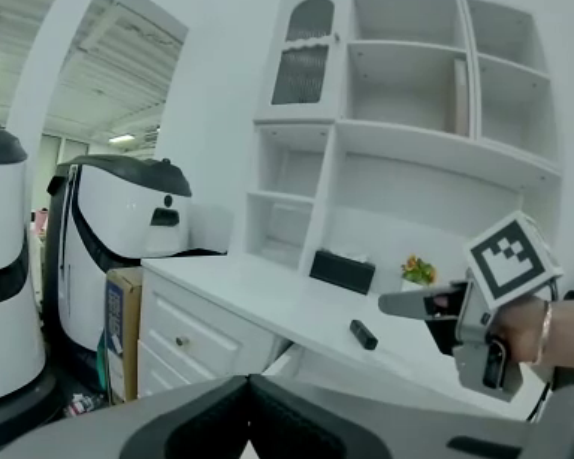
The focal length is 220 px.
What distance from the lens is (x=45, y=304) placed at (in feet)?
2.32

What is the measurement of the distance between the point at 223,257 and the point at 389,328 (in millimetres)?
546

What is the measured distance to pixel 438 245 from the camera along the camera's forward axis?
76.9cm

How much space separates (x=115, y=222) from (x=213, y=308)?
61.0 centimetres

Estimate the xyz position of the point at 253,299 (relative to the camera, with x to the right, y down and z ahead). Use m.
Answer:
(-0.063, 0.135, 0.416)

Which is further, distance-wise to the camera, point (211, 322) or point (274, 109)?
point (274, 109)

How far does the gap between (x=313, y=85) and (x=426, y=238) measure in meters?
0.65

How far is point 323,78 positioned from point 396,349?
2.579 feet

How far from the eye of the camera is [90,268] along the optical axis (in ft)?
2.11

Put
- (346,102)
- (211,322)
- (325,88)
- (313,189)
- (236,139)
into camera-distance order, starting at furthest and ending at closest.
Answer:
(236,139) > (313,189) > (346,102) > (325,88) > (211,322)

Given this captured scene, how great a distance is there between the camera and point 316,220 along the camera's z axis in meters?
0.71

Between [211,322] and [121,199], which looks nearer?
[211,322]

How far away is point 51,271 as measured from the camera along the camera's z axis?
69.5 cm

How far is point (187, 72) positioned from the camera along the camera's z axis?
1.38 metres

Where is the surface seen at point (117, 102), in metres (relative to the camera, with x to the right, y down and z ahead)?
(-2.737, -2.314, 3.018)

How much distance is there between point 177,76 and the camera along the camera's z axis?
4.705 ft

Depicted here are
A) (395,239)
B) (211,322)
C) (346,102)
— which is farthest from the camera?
(395,239)

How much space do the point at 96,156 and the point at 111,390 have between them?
37.21 inches

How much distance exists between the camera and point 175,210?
93.7 cm

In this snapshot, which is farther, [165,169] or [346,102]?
[165,169]

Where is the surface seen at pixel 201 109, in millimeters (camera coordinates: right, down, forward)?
(-504, -764, 1291)

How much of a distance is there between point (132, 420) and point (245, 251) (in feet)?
2.75

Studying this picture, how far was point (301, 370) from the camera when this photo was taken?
0.40 m
